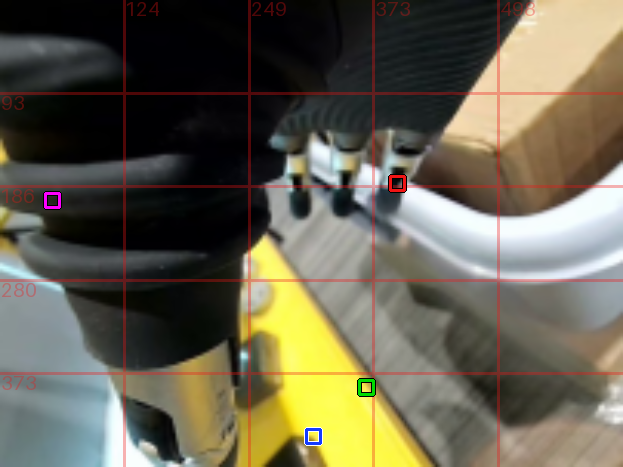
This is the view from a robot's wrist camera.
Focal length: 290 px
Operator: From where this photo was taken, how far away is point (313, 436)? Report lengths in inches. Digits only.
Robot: 18.3
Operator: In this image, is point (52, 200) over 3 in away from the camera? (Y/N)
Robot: N
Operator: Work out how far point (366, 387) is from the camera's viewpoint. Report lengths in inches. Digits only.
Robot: 18.3
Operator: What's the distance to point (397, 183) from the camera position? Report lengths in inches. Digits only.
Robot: 5.4
